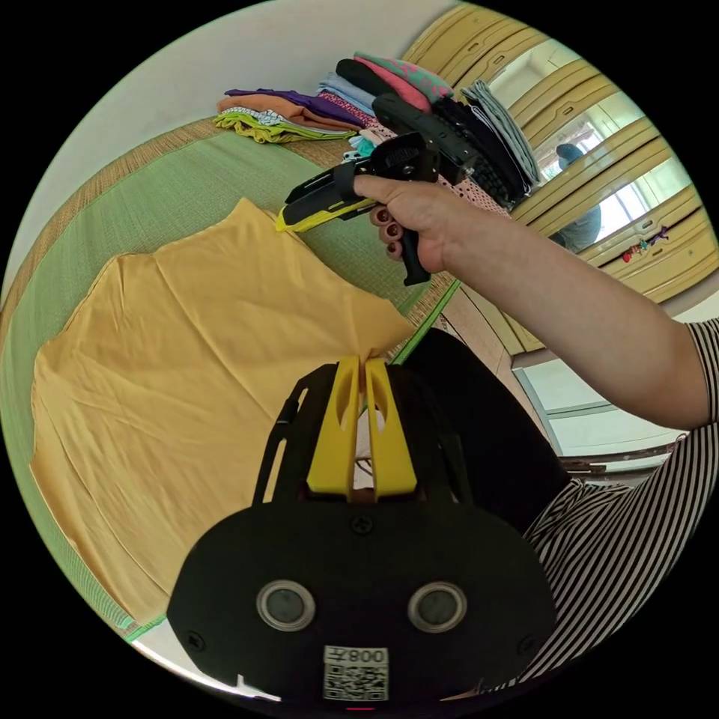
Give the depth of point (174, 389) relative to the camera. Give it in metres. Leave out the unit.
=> 0.175
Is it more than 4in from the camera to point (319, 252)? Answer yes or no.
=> Yes.
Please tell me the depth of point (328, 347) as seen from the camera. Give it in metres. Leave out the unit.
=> 0.222
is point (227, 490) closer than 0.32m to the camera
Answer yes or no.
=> Yes.
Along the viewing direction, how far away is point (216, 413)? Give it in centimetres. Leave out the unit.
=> 18.8
